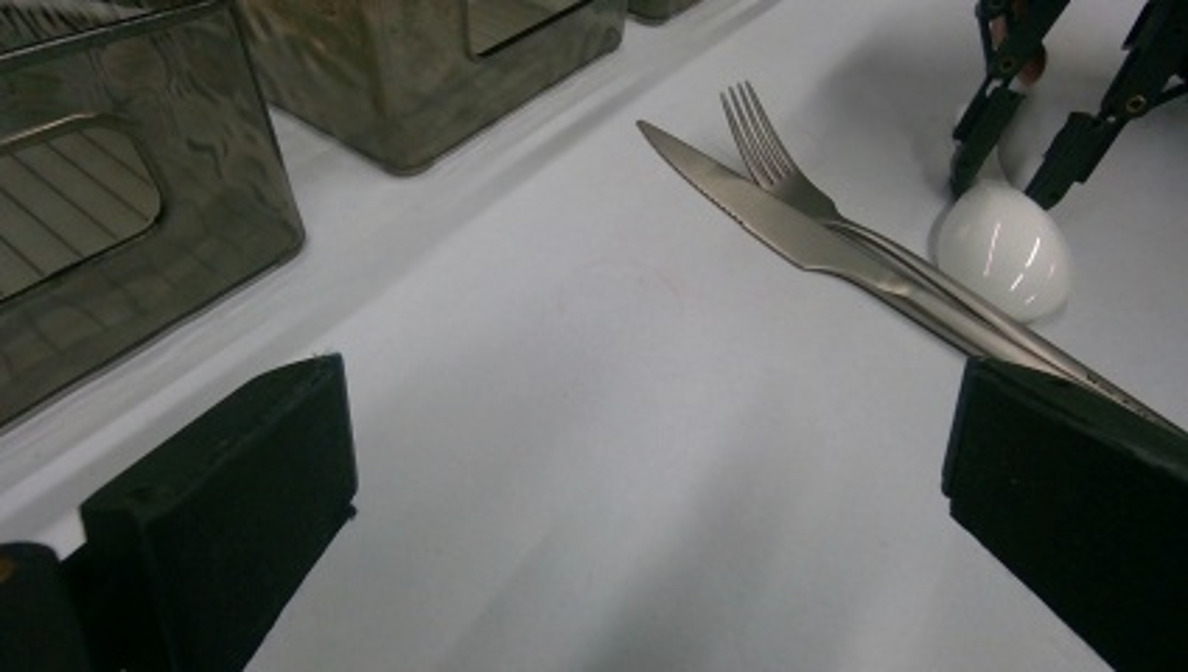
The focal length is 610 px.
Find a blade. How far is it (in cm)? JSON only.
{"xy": [788, 231], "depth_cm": 22.2}
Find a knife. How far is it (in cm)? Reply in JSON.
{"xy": [822, 253], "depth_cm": 21.5}
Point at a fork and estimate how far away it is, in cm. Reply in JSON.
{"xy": [777, 175], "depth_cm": 24.3}
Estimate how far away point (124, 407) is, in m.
0.155
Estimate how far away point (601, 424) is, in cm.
16.6
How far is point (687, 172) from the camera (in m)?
0.240
